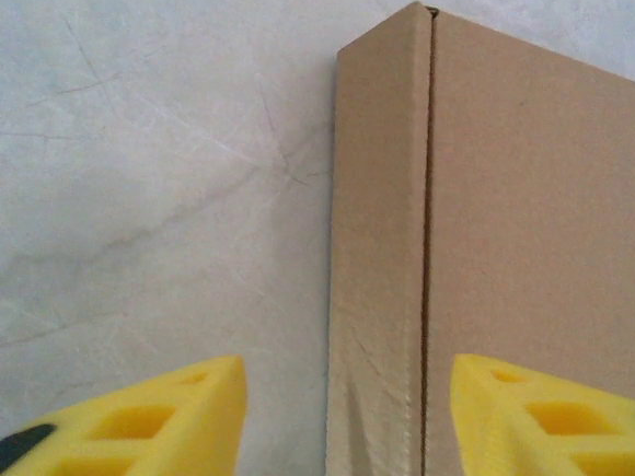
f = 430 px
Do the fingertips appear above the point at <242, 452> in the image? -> Yes.
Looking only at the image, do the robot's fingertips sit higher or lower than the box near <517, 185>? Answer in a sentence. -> The robot's fingertips are lower in the image.
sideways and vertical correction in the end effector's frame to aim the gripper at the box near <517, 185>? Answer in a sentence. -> The alignment correction needed for the box near <517, 185> in the gripper's own frame is 0.048 meters right and 0.027 meters up.
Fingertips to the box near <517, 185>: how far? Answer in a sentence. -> The distance from the fingertips to the box near <517, 185> is 0.070 meters.
